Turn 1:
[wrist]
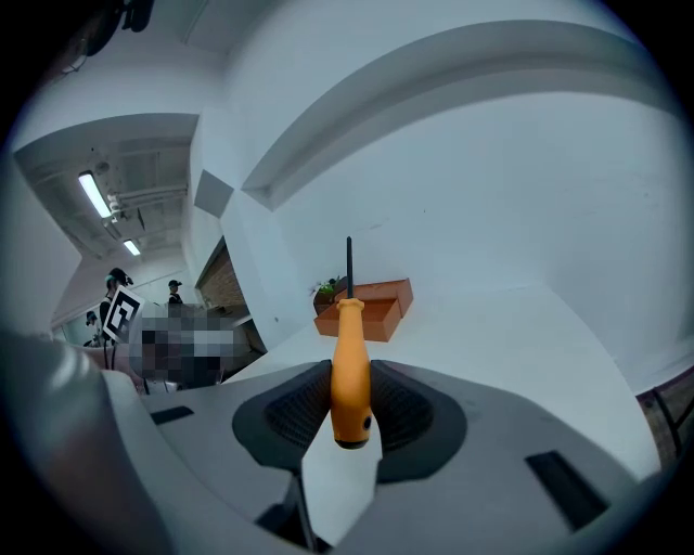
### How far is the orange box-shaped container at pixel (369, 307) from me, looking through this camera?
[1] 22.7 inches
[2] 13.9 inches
[1] 22.7 inches

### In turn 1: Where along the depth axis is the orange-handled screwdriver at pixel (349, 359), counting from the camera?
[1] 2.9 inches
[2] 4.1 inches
[2] 4.1 inches

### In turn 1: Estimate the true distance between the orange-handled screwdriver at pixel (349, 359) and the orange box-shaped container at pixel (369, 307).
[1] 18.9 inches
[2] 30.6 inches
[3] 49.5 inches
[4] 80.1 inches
[1] 18.9 inches

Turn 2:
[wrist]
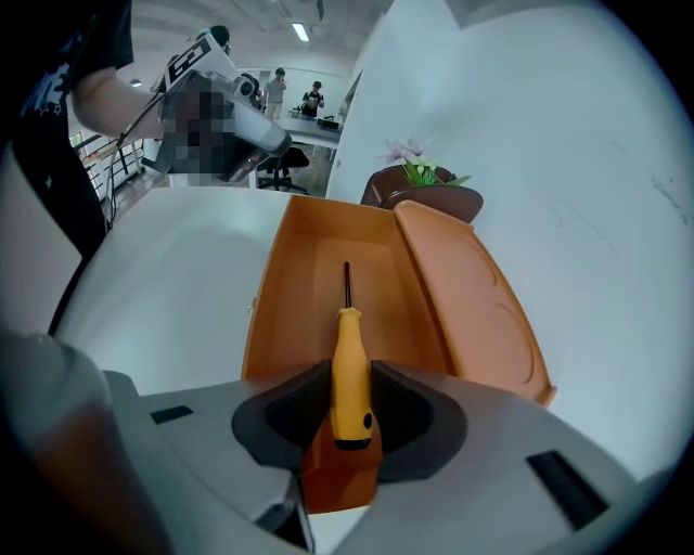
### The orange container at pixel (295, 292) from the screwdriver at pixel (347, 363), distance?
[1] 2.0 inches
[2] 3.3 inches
[2] 3.3 inches

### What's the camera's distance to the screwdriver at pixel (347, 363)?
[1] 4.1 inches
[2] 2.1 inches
[1] 4.1 inches

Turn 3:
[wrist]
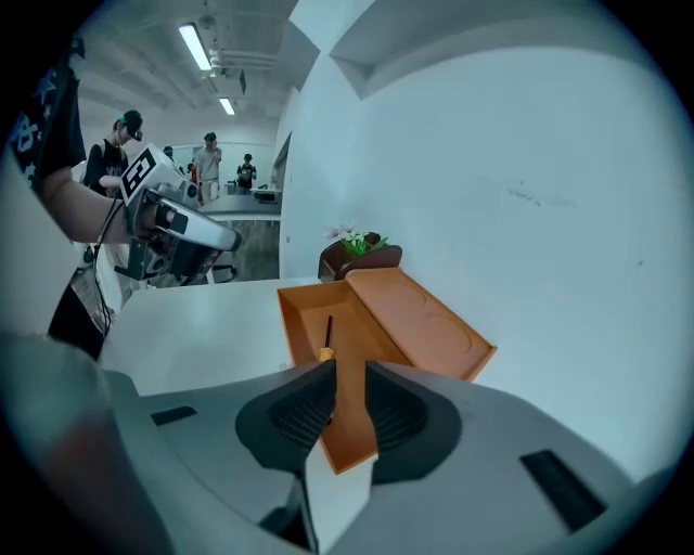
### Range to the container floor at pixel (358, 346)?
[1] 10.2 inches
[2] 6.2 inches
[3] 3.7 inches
[1] 10.2 inches

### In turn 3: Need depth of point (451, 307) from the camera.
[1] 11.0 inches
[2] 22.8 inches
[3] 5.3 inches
[1] 11.0 inches

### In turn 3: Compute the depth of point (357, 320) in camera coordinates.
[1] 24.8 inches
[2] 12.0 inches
[2] 12.0 inches

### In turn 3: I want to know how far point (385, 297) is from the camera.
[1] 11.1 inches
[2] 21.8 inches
[1] 11.1 inches

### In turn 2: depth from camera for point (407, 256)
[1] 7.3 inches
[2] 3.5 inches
[1] 7.3 inches

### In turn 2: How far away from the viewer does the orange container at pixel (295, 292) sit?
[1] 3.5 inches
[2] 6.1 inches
[2] 6.1 inches

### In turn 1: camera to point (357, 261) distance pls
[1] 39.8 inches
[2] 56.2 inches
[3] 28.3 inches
[3] 28.3 inches

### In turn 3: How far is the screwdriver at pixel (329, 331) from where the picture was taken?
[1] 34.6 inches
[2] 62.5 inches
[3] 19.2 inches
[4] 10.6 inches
[4] 10.6 inches

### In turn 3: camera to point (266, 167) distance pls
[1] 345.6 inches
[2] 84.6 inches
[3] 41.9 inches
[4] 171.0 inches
[4] 171.0 inches

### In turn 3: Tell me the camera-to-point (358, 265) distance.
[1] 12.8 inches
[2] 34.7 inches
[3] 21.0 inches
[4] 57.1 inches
[1] 12.8 inches

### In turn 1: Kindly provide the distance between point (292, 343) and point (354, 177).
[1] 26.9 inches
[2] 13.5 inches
[1] 26.9 inches

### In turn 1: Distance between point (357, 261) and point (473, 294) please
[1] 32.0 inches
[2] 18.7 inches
[2] 18.7 inches

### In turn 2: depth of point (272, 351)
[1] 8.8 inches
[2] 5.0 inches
[2] 5.0 inches

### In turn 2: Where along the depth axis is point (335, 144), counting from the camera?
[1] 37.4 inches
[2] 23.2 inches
[1] 37.4 inches

